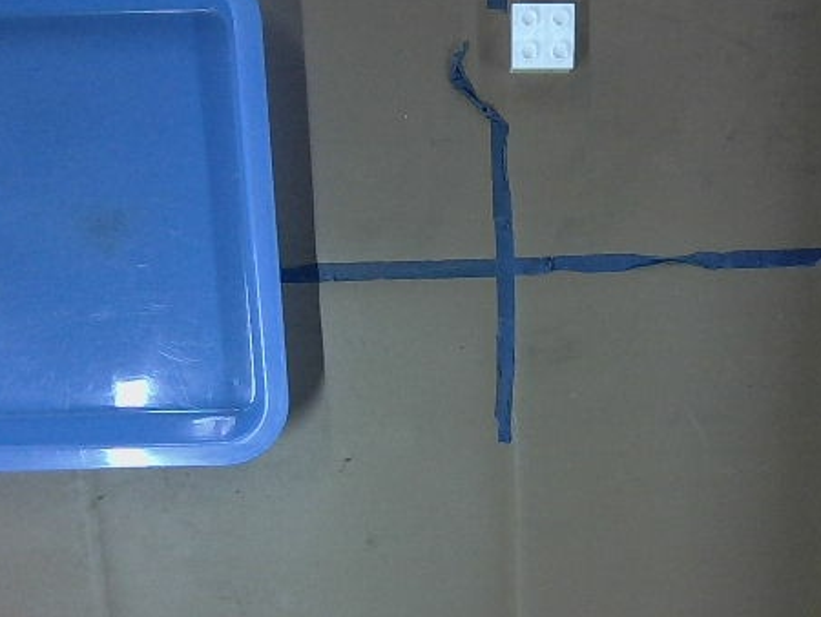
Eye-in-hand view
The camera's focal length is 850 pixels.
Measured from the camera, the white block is 17 inches away.
